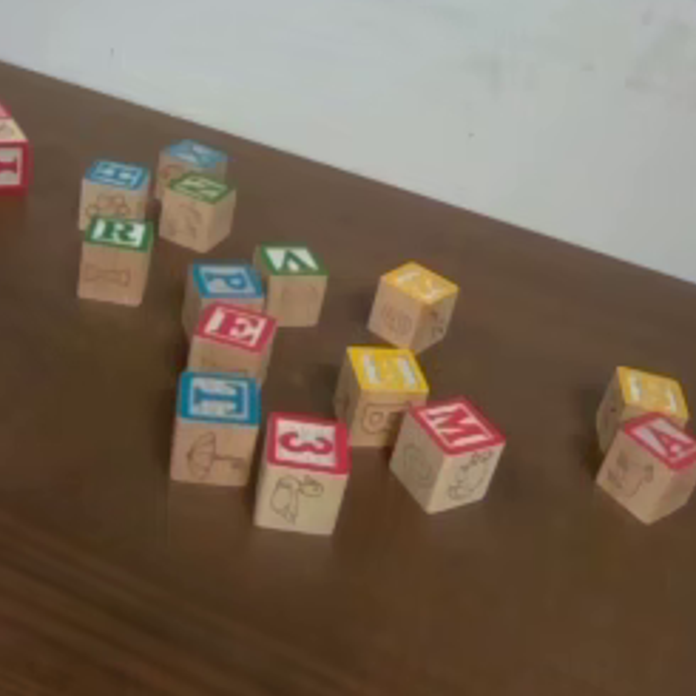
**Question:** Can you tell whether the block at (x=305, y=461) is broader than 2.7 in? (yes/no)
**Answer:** no

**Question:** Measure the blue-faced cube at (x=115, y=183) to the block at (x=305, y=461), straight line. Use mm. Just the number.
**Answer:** 222

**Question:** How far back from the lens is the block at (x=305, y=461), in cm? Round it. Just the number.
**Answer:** 33

